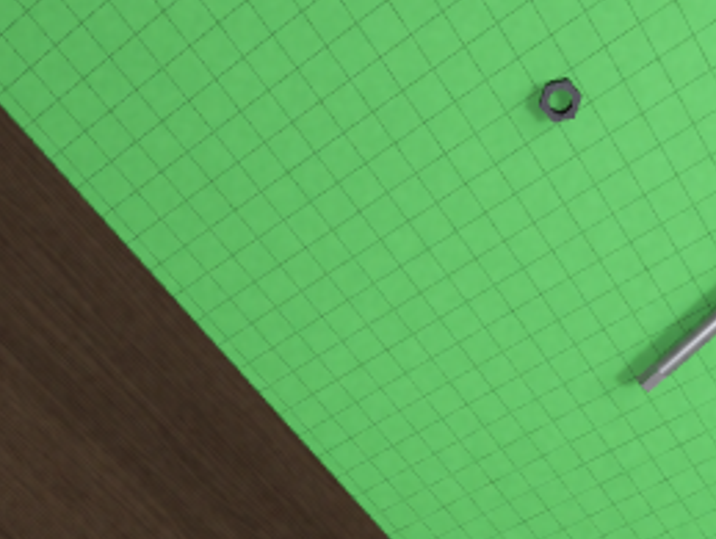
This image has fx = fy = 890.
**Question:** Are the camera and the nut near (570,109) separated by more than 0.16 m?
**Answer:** Yes.

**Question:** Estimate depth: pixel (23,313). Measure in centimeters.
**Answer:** About 124.3 cm.

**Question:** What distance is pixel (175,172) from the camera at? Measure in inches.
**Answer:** About 13.9 in.

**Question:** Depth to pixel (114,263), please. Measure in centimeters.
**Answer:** About 119.3 cm.

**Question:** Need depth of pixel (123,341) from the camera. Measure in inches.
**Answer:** About 48.7 in.

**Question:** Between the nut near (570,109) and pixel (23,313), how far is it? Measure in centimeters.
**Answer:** About 106.6 cm.

